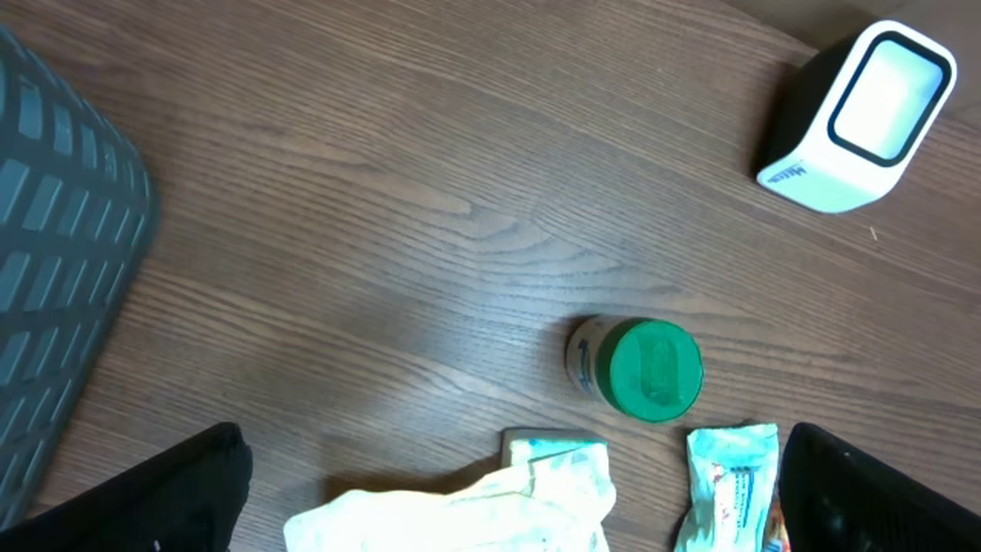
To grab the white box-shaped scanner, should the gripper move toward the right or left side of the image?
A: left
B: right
B
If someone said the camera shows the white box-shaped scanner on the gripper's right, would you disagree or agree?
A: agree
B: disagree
A
